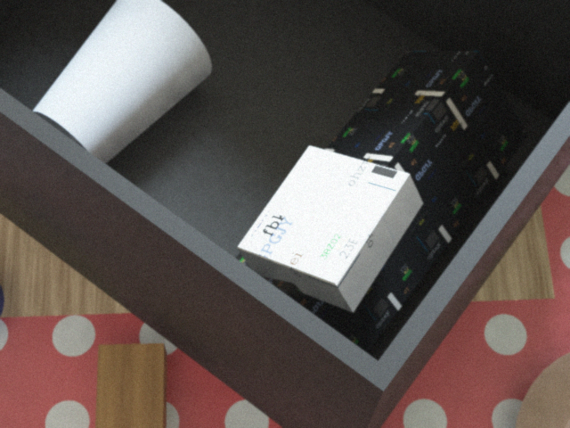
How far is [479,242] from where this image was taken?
0.471 metres

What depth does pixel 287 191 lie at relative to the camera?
1.987 ft

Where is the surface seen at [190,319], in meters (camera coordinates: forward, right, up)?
(0.583, -0.053, -0.059)

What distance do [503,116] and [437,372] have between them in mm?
170

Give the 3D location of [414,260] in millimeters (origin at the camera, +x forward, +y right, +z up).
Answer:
(641, 79, -29)

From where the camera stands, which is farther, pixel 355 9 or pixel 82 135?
pixel 355 9

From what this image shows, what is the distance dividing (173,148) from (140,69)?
7.5cm

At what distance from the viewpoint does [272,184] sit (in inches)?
28.35

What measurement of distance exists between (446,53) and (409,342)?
0.274 metres

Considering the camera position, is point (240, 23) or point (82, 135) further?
point (240, 23)

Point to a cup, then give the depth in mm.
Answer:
(126, 77), 670 mm

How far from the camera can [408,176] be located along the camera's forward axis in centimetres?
57.9

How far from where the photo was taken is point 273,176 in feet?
2.369

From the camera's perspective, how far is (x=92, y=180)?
1.585 ft

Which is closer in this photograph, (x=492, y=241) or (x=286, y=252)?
(x=492, y=241)

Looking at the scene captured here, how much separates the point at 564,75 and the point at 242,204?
23.2cm

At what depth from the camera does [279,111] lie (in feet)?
2.436

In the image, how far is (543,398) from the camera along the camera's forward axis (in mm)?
651
